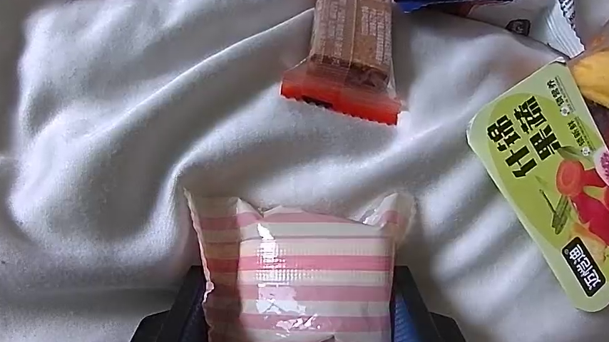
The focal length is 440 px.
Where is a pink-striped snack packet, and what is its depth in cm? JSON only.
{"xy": [302, 282], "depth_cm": 9.9}
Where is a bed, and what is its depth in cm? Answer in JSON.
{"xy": [8, 42], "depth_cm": 11.1}
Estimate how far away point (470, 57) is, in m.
0.136
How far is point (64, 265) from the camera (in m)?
0.091
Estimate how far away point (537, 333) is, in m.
0.103
